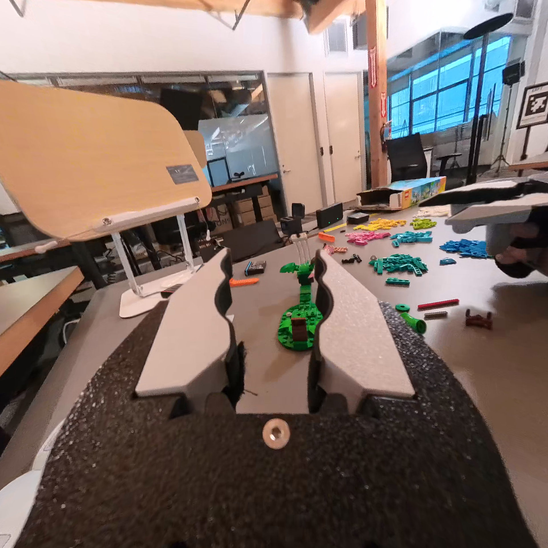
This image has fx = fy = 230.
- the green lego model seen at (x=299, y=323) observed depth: 252 mm.
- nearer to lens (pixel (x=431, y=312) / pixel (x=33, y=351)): Pixel (x=431, y=312).
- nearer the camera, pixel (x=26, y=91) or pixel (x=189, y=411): Pixel (x=189, y=411).
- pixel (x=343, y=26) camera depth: 4054 mm.
